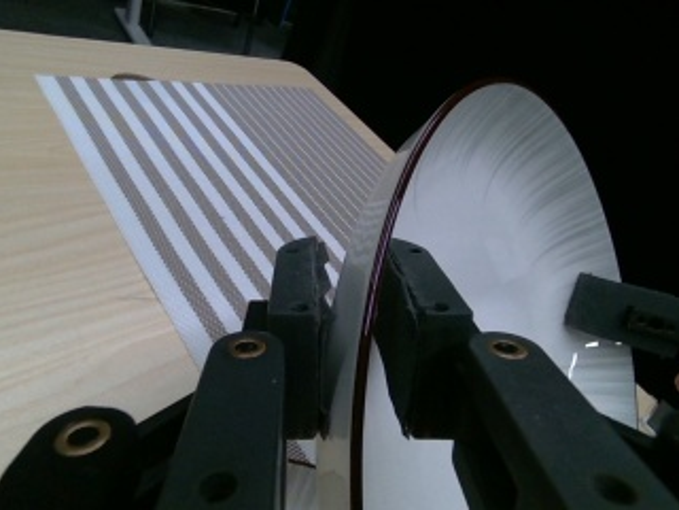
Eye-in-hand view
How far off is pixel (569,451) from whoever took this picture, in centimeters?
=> 5.1
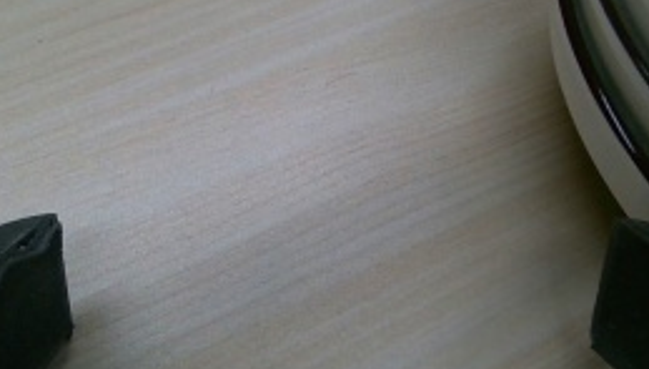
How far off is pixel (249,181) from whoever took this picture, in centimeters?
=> 11.6
